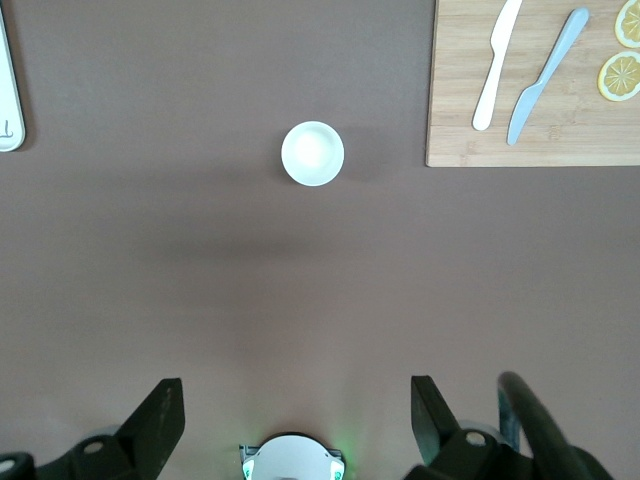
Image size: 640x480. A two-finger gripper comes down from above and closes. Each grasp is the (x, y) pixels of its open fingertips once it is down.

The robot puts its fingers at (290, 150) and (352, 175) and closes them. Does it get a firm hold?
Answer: No

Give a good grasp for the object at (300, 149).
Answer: [[282, 135], [344, 168]]

